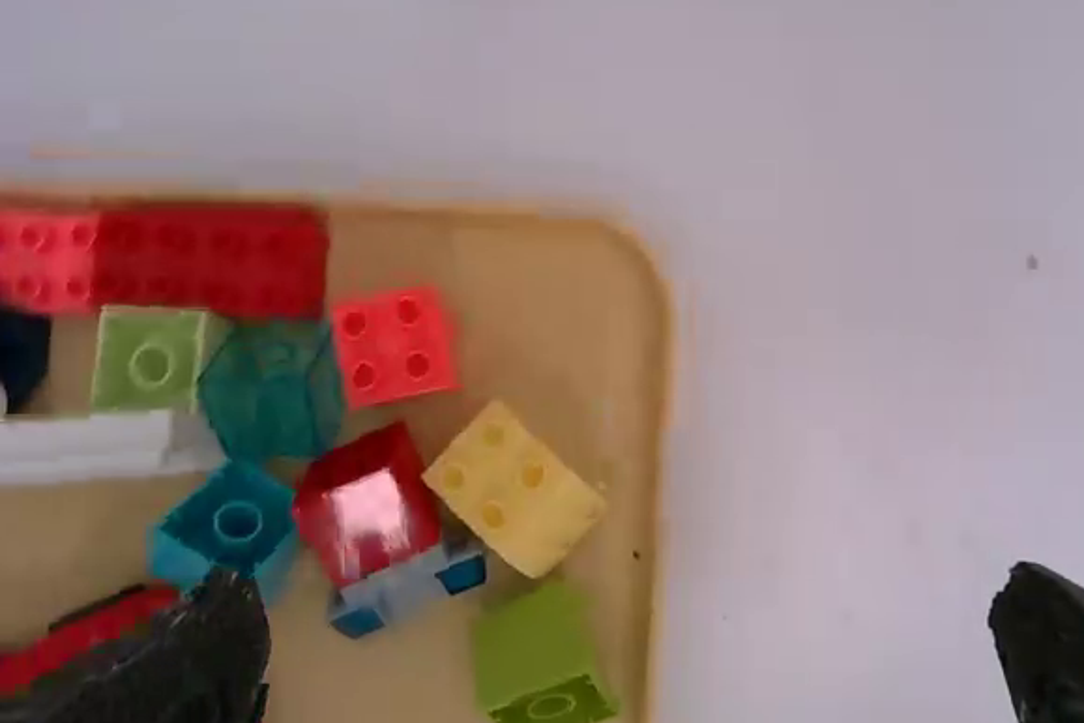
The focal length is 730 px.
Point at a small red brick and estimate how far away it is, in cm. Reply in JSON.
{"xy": [394, 347], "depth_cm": 22.0}
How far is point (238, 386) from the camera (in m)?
0.22
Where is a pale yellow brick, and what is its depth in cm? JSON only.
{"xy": [515, 487], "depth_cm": 21.5}
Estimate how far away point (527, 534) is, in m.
0.22
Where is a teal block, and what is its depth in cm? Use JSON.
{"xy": [234, 521], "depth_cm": 21.3}
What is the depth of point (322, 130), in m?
0.25
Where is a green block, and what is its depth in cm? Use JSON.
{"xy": [540, 662], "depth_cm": 20.3}
